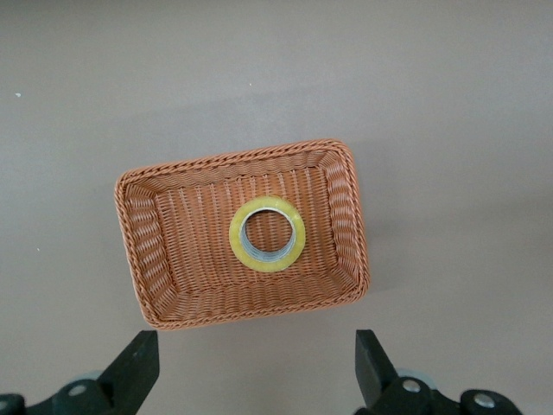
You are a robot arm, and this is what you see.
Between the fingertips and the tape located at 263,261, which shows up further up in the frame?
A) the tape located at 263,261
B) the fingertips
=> A) the tape located at 263,261
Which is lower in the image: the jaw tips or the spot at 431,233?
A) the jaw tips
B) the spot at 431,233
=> A) the jaw tips
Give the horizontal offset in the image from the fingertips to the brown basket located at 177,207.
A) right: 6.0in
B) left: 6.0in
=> B) left: 6.0in
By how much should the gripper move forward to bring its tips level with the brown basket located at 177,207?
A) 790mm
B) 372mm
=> B) 372mm
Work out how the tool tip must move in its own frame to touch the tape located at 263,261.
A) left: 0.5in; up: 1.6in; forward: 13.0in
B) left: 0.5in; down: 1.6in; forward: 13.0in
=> B) left: 0.5in; down: 1.6in; forward: 13.0in
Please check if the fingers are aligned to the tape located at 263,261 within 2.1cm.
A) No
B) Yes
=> A) No
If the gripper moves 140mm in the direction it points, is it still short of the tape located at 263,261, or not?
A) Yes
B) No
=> A) Yes
